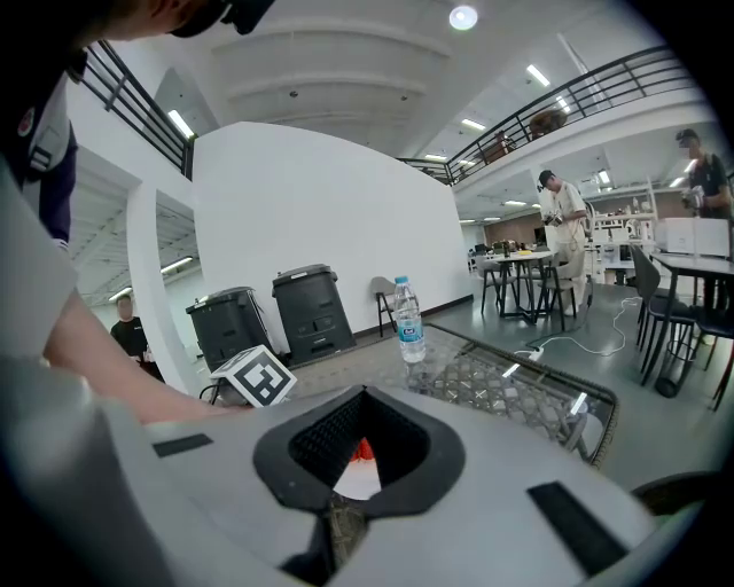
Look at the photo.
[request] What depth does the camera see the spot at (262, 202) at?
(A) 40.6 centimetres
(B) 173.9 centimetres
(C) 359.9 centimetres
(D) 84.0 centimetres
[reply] (B) 173.9 centimetres
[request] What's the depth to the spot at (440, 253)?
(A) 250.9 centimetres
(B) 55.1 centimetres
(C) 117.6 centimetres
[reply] (A) 250.9 centimetres
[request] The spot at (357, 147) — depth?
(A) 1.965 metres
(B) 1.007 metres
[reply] (A) 1.965 metres
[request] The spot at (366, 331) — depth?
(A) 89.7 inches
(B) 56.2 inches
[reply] (A) 89.7 inches
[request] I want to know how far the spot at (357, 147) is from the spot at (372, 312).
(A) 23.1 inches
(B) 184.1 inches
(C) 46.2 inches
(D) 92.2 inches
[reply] (D) 92.2 inches
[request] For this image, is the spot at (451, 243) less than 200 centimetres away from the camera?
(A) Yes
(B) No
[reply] (B) No
